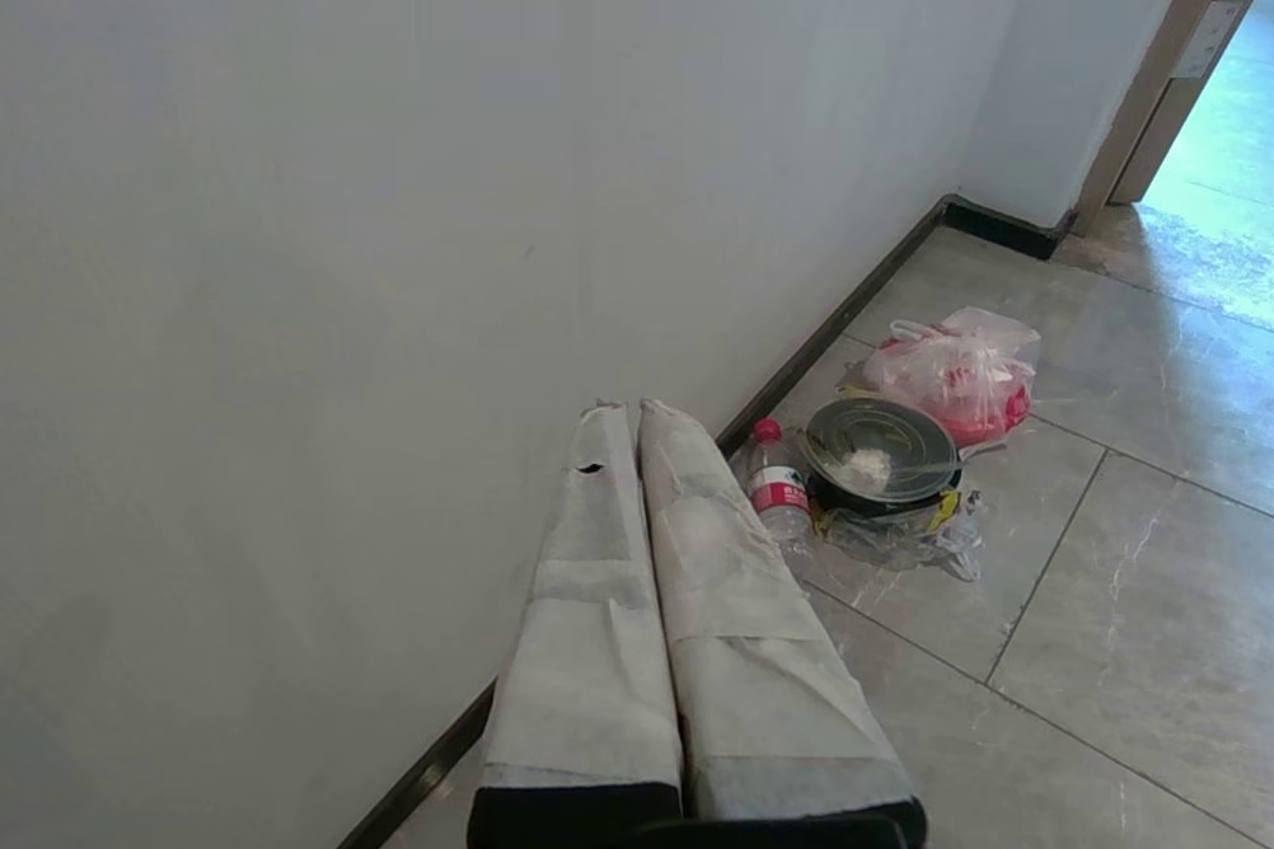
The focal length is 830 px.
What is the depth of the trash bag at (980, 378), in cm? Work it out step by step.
Physical span ≈ 19.2 cm
Edges: (898, 321), (1028, 412)
Apparent span = √((1028 − 898)² + (412 − 321)²) = 159 px
Depth = focal length × physical span ÷ apparent span = 830 × 19.2 ÷ 159 = 100.2 cm
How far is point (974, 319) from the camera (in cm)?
106.7
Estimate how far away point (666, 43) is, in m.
0.539
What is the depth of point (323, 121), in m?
0.368
